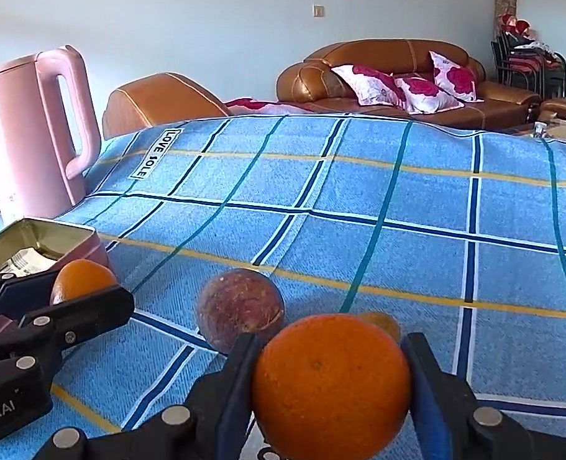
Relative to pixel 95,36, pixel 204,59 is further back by 16 inches.
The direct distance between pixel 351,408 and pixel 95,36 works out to 98 inches.
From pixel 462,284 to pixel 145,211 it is 13 inches.
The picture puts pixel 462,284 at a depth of 9 inches.
